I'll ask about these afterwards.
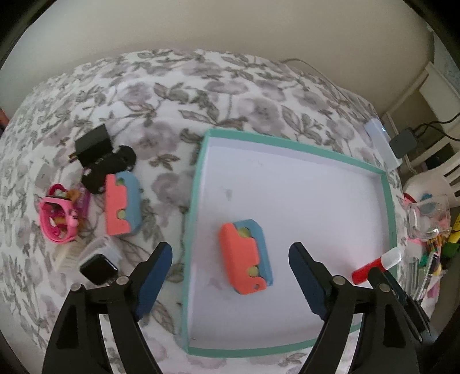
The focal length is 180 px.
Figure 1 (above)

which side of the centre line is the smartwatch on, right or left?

left

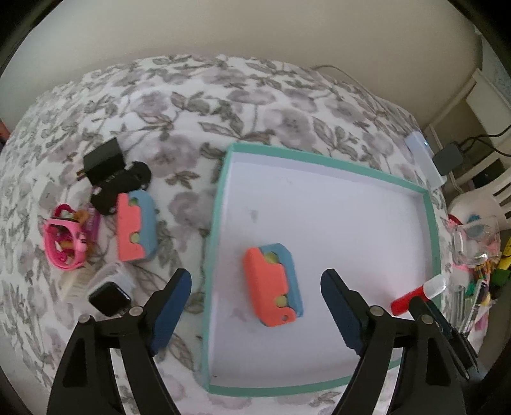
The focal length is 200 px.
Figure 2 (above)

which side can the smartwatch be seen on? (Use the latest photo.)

left

